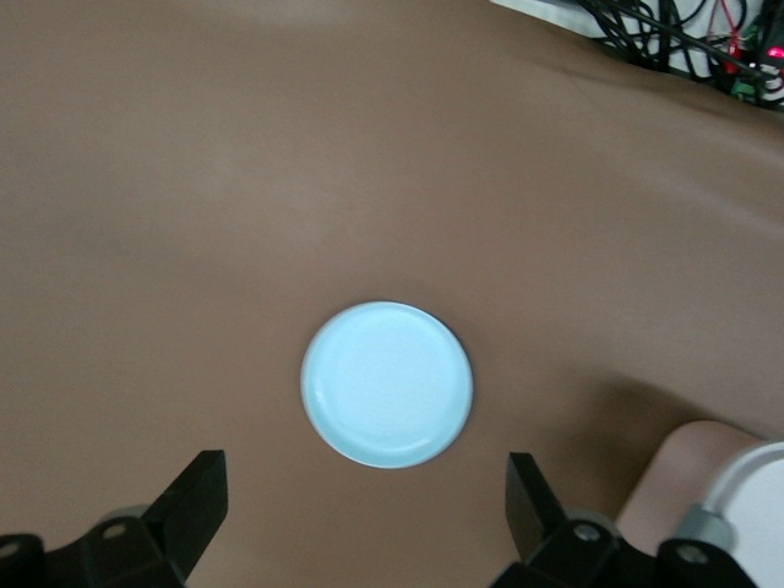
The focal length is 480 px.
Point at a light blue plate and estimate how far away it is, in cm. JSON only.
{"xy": [387, 386], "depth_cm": 53.5}
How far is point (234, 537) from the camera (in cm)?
56.9
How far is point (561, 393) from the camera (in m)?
0.526
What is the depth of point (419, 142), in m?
0.523
